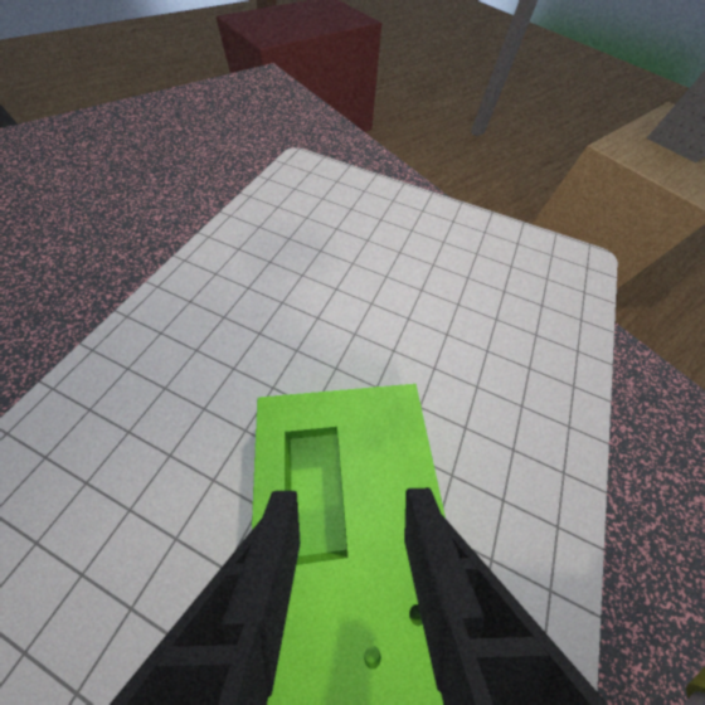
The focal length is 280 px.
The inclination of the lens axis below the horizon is 63°.
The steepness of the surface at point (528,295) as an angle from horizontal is 0°.
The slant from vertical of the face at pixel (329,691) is 90°.
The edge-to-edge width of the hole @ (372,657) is 0.6cm.
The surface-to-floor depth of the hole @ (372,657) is 0.5cm.
